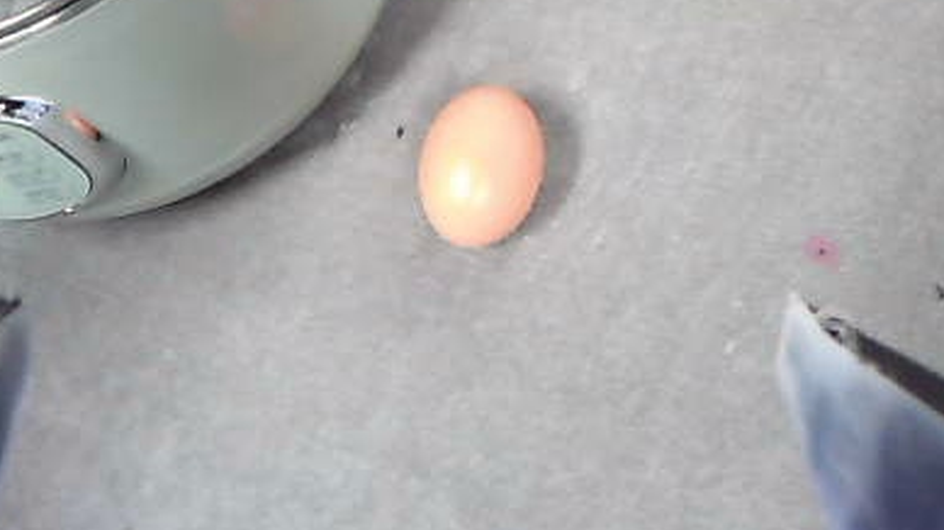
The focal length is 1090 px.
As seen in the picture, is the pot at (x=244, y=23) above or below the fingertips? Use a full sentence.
In the picture, the pot at (x=244, y=23) is above the fingertips.

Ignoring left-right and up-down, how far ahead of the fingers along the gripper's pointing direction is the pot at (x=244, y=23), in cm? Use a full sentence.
In the gripper's forward direction, the gap from the tips to the pot at (x=244, y=23) measures 22.7cm.

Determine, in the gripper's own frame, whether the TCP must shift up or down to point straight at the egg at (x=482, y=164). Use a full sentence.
To aim directly at the egg at (x=482, y=164), the end effector must shift, in its own frame, down.

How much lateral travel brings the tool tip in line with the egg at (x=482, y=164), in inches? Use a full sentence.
To be in line with the egg at (x=482, y=164), the fingertips should slide 0.7in to the right.

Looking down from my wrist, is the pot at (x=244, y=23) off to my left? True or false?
True.

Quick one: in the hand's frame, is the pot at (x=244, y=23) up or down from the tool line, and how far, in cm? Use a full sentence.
The up/down move of the end effector in its own frame that lines it up with the pot at (x=244, y=23) is 2.8cm down.

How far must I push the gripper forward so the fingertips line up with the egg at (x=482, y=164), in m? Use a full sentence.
Counting only the direction the gripper points, the egg at (x=482, y=164) is ahead of the jaw tips by 0.223m.

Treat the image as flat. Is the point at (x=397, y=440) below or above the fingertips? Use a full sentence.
In the image, the point at (x=397, y=440) is below the fingertips.

